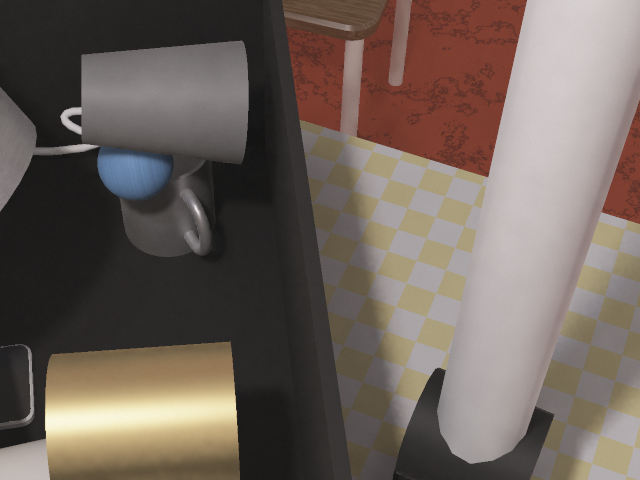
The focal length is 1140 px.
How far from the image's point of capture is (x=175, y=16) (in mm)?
918

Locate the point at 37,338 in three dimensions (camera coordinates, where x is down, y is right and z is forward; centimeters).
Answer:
(7.8, -22.4, 90.7)

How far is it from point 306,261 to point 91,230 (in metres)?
0.345

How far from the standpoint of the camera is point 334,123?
2199mm

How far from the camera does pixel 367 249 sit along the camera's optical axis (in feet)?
3.207

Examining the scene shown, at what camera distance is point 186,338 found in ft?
2.990

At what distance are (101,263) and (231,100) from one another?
0.783 ft

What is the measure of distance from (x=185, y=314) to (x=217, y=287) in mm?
37

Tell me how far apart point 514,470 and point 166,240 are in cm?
37.1

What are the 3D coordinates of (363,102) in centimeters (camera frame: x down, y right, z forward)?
(-26.9, 8.5, 223.8)

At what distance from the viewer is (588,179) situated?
1.703 feet

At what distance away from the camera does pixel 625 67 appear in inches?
18.44

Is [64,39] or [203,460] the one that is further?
[64,39]

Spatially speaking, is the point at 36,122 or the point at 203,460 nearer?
the point at 203,460

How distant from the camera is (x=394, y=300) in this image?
0.944 meters

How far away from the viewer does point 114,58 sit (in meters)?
0.793

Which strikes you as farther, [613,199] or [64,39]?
[613,199]
